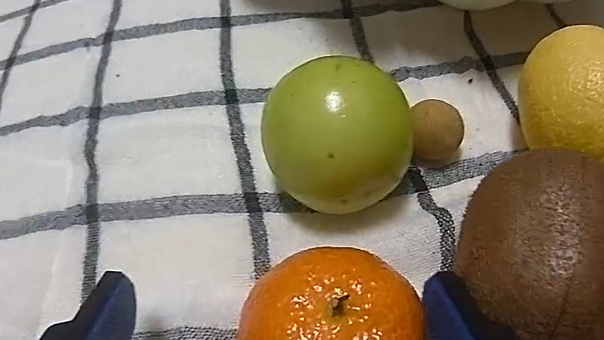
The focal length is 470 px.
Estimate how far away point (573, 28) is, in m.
0.140
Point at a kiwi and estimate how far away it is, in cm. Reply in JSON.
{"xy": [549, 251], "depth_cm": 9.3}
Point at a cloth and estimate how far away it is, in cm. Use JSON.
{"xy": [103, 66], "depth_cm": 21.3}
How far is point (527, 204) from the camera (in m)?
0.102
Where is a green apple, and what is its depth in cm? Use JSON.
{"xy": [336, 134], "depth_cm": 12.8}
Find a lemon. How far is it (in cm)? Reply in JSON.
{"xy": [586, 96], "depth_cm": 12.4}
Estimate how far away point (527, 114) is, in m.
0.146
